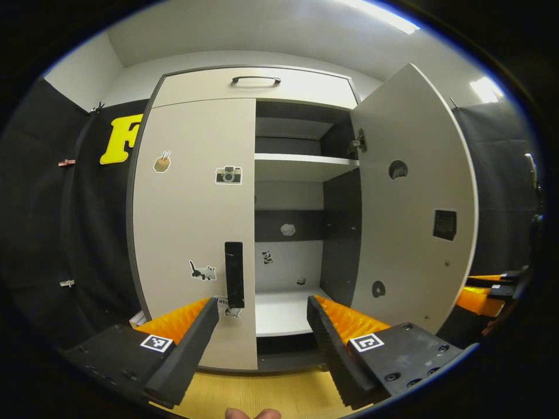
How far off is the spot at 398,294 from whoever took this picture? Roughly is fine.
about 24 centimetres
The spot at 108,155 is less than 40 centimetres from camera, true?
no
The spot at 381,95 — depth? Roughly is fine.
about 26 centimetres
depth from camera for the spot at 173,226
Roughly is fine.
about 32 centimetres
Say the depth of the spot at 266,235. Roughly is fine.
about 65 centimetres
Please estimate how far the spot at 186,131 lies from the spot at 379,177. Roughly is fine.
about 41 centimetres
Guess how far the spot at 379,177 is from the lens. Roughly is fine.
about 32 centimetres
How far is the spot at 186,131 from me, looking through this camera? Roughly is fine.
about 33 centimetres
